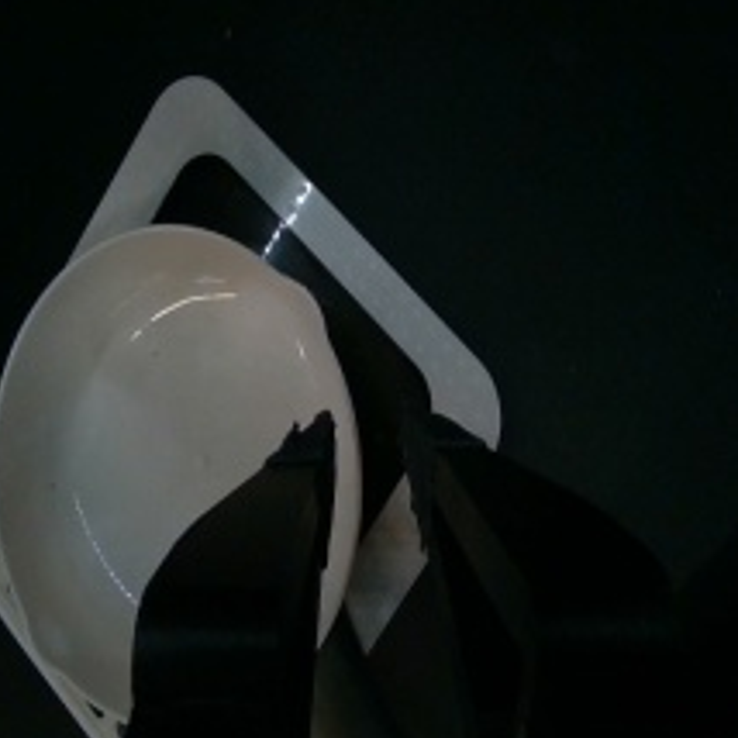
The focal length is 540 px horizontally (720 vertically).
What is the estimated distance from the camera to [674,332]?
20.7cm

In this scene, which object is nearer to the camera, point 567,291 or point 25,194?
point 567,291

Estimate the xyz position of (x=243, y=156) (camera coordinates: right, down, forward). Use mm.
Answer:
(-55, -69, 232)

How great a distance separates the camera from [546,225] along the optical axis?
0.215m

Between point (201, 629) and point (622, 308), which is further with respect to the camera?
point (622, 308)

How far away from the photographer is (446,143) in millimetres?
222

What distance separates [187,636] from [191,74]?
0.716 feet

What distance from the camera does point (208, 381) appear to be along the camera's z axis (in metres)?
0.212

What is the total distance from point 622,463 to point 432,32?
149mm

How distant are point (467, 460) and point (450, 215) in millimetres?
127

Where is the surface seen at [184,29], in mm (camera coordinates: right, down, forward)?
(-84, -115, 240)

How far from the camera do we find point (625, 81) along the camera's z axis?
213mm

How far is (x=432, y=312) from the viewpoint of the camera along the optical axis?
0.711 ft

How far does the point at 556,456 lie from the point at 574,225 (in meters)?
0.068

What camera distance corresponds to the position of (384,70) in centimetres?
22.7

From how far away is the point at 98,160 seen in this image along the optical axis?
24.3cm

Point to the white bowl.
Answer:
[143,450]
